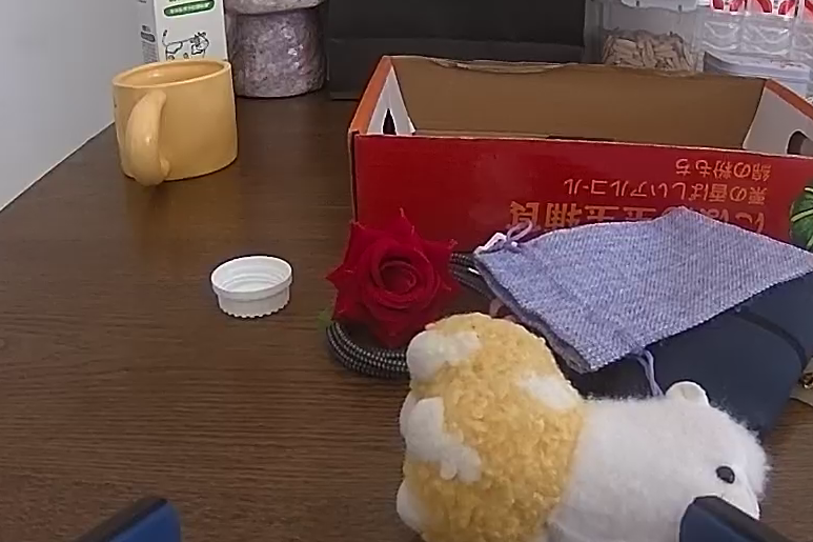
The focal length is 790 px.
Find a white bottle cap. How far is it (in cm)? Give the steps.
Position in the image: (251, 284)
Edge pixels: (212, 286), (290, 286)
Span in pixels = 290 - 212 = 78 px
Physical span ~ 3.9 cm
Distance = focal length * physical span / span in pixels = 790 * 3.9 / 78 = 39.5 cm
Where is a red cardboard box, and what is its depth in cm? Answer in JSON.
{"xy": [479, 151], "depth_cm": 41.8}
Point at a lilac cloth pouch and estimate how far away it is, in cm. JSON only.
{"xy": [607, 288], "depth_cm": 34.4}
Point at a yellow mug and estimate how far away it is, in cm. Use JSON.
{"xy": [175, 113], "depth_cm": 53.9}
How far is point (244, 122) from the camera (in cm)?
70.5
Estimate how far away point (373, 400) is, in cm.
33.0
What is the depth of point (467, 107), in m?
0.631
